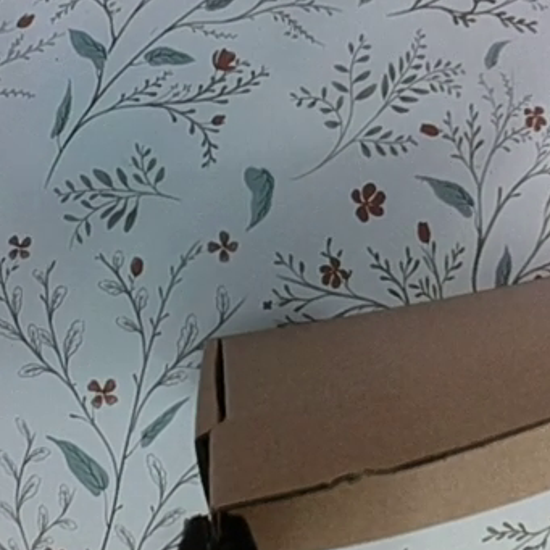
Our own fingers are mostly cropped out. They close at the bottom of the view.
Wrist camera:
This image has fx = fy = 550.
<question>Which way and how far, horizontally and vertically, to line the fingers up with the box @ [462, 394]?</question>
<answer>5.5 centimetres right; 1.2 centimetres up</answer>
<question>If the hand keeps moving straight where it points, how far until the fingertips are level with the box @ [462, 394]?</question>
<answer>about 2.7 centimetres</answer>
